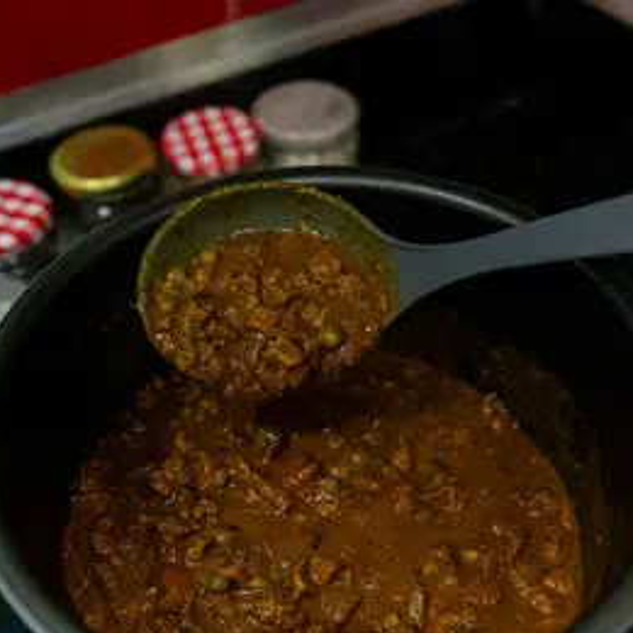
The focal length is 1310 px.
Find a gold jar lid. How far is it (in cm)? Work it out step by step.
Position in the image: (103, 161)
Edges: (49, 174), (154, 149)
Apparent size = sqrt((154 - 49)^2 + (174 - 149)^2) = 108 px
Physical size ≈ 4.8 cm
Distance from the camera = focal length * physical size / apparent size = 1310 * 4.8 / 108 = 58.2 cm
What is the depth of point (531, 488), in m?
0.540
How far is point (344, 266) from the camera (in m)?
0.506
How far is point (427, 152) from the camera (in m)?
0.693
